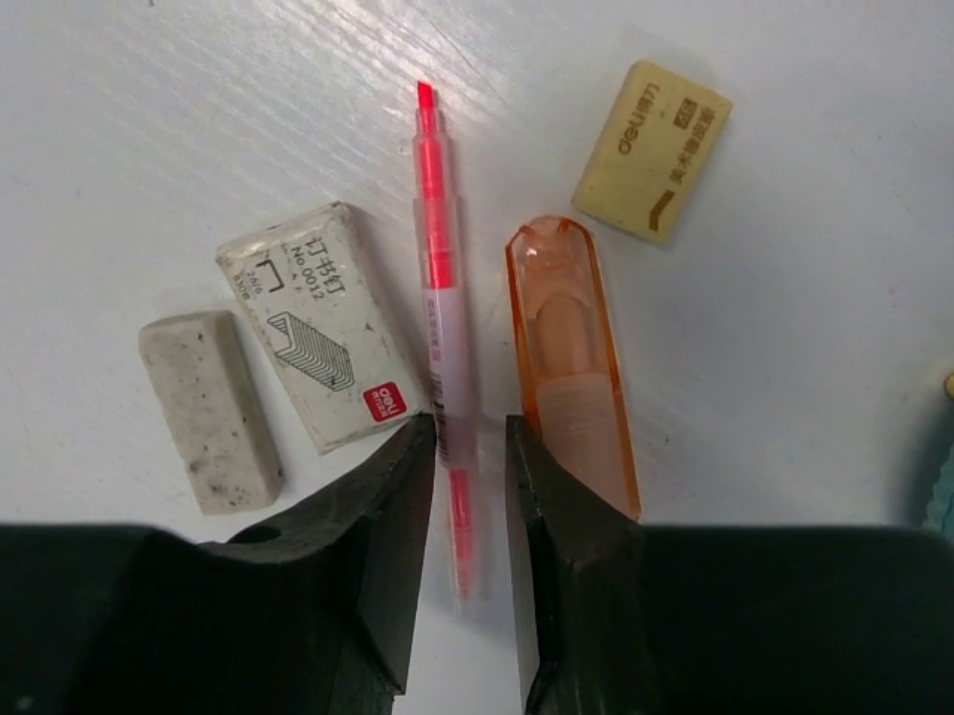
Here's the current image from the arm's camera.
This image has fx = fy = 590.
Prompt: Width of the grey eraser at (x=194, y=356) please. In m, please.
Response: ~0.023 metres

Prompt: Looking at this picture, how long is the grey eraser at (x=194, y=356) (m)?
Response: ~0.054 metres

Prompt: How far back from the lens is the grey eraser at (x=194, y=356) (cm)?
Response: ~14.3 centimetres

